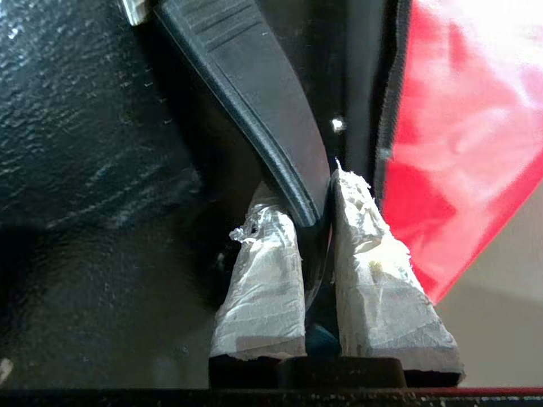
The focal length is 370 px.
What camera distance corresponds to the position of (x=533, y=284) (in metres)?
0.345

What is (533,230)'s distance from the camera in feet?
1.065

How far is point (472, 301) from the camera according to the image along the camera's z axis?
40.0 cm

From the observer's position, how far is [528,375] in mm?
391

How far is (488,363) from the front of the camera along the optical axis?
0.421 m

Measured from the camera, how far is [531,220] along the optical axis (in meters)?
0.322
